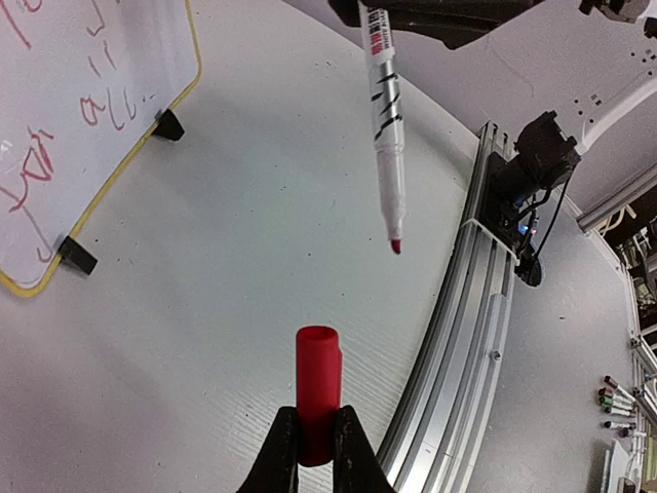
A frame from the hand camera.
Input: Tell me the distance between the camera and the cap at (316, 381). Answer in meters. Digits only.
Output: 0.081
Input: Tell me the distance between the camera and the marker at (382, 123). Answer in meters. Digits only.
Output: 0.102
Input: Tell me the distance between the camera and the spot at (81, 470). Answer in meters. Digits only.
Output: 0.158
